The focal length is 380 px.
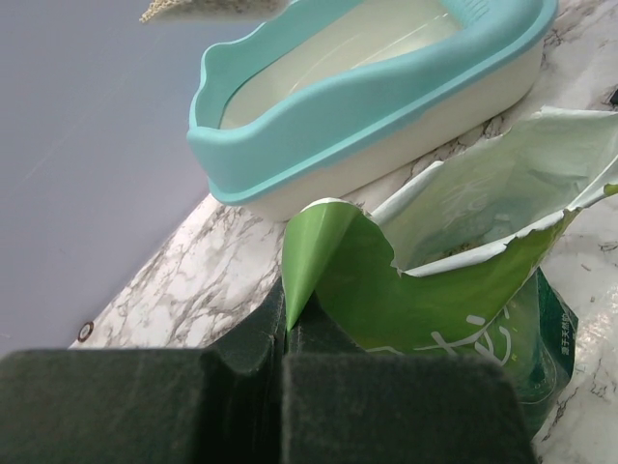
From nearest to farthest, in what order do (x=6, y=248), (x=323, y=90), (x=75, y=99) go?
(x=323, y=90) < (x=75, y=99) < (x=6, y=248)

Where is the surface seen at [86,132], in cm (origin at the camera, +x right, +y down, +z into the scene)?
(-35.1, -16.1, 58.4)

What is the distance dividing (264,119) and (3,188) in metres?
0.431

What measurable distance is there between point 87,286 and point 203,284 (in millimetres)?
265

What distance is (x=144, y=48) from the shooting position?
57.7 cm

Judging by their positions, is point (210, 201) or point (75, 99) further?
point (210, 201)

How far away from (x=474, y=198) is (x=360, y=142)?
0.823 feet

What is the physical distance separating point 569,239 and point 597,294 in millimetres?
56

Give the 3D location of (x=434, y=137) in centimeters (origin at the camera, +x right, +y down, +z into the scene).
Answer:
(14.6, -11.8, 45.0)

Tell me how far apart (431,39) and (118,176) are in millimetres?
564

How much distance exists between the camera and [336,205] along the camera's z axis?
108 mm

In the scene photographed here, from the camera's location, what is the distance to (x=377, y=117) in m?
0.415

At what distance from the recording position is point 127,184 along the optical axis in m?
0.653

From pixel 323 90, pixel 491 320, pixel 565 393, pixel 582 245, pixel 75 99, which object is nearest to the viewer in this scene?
pixel 491 320

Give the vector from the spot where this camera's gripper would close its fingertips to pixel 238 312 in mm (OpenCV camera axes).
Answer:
(-93, 85, 367)

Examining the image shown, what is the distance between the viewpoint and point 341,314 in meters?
0.143

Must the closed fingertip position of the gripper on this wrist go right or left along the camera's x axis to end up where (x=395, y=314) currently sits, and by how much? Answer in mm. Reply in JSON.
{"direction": "right", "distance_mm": 41}

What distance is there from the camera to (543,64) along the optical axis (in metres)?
0.459

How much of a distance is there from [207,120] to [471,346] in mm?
518

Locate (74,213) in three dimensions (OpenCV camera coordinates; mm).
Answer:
(-396, -39, 626)

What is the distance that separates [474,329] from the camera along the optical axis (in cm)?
16.6

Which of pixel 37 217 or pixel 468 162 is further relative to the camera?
pixel 37 217

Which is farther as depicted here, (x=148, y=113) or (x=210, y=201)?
(x=210, y=201)

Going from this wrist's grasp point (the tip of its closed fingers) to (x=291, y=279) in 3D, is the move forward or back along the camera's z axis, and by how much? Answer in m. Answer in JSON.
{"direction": "back", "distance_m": 0.045}

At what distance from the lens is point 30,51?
507 millimetres

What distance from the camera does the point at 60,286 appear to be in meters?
0.666

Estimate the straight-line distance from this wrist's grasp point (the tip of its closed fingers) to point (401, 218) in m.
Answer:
0.064
